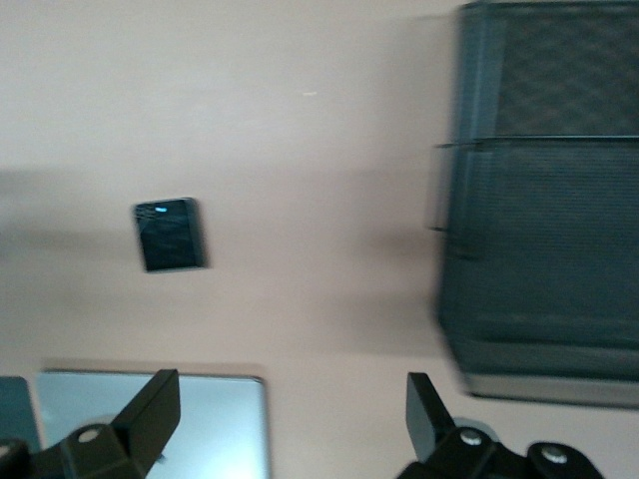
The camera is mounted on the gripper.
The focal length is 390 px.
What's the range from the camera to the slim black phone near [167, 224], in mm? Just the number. 451
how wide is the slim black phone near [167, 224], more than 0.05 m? Yes.
